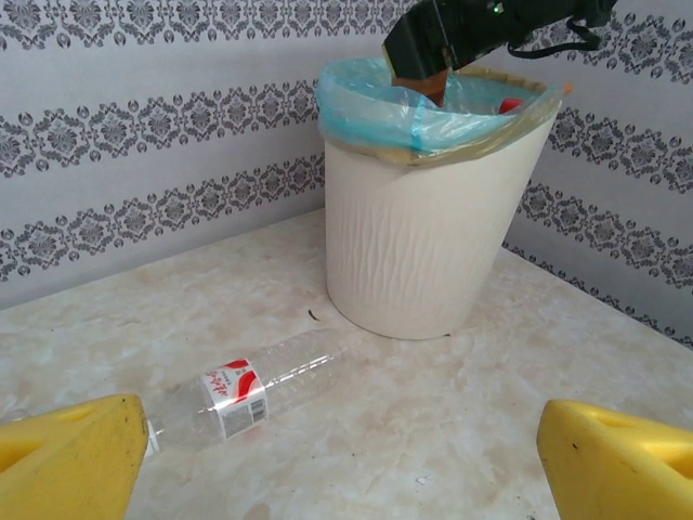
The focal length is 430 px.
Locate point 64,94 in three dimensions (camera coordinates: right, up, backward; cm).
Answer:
(-32.3, 19.8, -49.4)

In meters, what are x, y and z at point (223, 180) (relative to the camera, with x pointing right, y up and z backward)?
(-0.187, 0.134, -0.687)

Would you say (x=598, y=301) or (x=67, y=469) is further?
(x=598, y=301)

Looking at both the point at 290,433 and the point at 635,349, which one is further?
the point at 635,349

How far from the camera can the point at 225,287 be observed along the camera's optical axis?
2.040 ft

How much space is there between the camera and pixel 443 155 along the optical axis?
38.6 centimetres

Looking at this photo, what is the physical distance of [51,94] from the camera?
486 mm

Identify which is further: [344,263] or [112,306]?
[112,306]

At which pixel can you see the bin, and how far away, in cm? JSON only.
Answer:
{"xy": [423, 248], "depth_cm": 45.9}

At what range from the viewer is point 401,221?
441 millimetres

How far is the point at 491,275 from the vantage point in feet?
2.268

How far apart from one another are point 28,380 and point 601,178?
829 millimetres

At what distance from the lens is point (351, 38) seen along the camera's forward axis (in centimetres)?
71.4

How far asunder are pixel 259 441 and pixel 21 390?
269mm

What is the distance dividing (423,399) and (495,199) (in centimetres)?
23.4

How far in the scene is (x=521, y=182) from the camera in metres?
0.449

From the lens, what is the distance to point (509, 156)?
0.402 meters

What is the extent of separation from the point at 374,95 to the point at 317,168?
1.391ft
